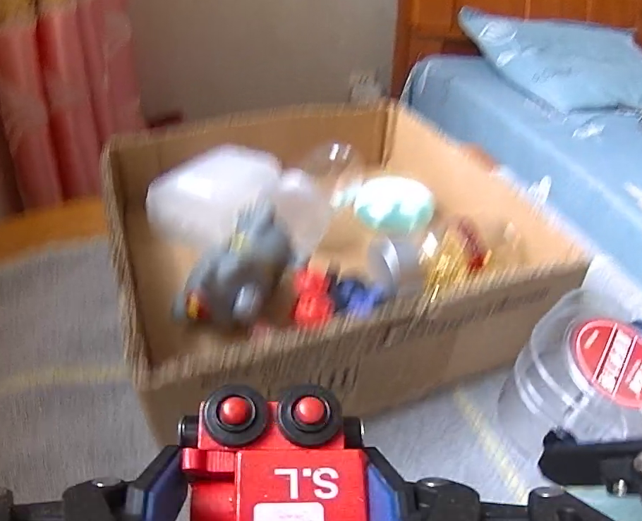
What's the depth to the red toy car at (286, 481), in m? 0.117
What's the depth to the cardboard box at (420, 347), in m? 0.251
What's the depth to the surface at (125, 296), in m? 0.229
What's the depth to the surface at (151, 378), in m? 0.194
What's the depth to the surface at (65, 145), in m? 0.643
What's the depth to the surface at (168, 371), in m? 0.196
